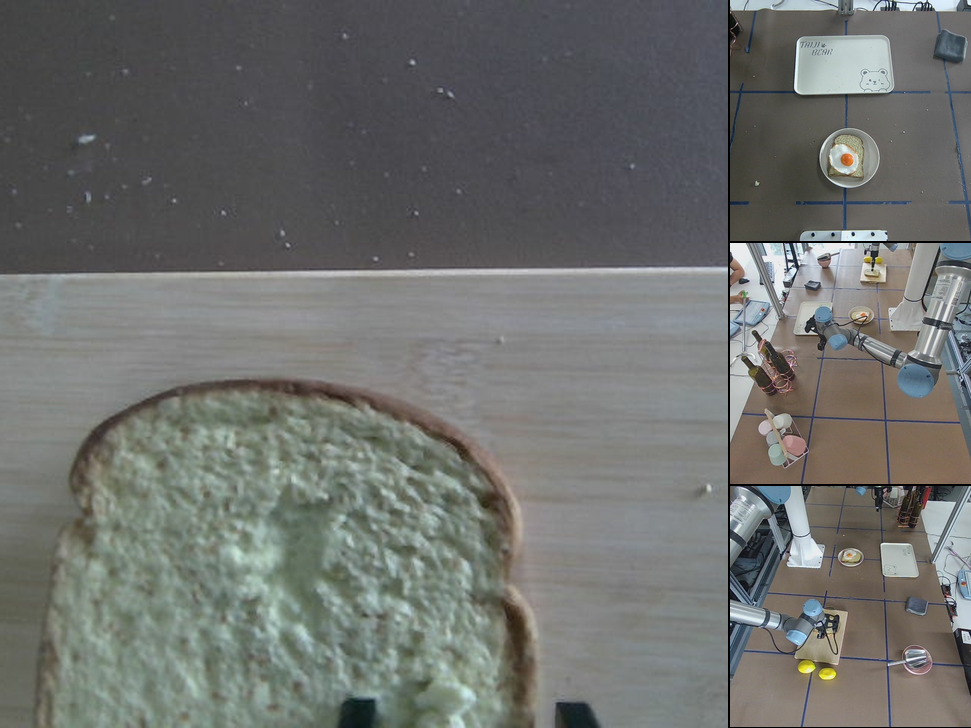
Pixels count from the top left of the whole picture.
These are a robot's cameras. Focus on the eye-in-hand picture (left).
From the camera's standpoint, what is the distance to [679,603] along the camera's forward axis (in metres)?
0.154

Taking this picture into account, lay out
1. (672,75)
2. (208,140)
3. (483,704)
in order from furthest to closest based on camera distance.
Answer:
1. (208,140)
2. (672,75)
3. (483,704)

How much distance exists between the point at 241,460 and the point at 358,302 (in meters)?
0.047

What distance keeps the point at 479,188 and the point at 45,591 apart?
0.506ft

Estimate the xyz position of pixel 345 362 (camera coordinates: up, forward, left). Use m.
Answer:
(0.000, 0.173, 0.005)

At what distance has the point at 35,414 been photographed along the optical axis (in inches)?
7.46

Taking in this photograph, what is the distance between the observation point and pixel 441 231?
18.7 cm

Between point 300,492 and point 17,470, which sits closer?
point 300,492

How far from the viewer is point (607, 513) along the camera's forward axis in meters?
0.158

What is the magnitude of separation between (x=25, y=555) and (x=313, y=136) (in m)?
0.135

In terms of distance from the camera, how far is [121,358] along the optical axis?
0.608ft

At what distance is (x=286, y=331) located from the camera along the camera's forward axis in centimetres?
17.7

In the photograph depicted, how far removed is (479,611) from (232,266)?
0.369 ft

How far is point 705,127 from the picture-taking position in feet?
0.570

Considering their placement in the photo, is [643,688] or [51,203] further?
[51,203]

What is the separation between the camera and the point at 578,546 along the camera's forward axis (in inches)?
6.25

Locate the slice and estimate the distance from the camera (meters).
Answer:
(287, 563), 0.156 meters

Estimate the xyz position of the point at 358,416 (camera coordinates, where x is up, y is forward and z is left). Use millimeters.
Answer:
(-11, 152, 1)
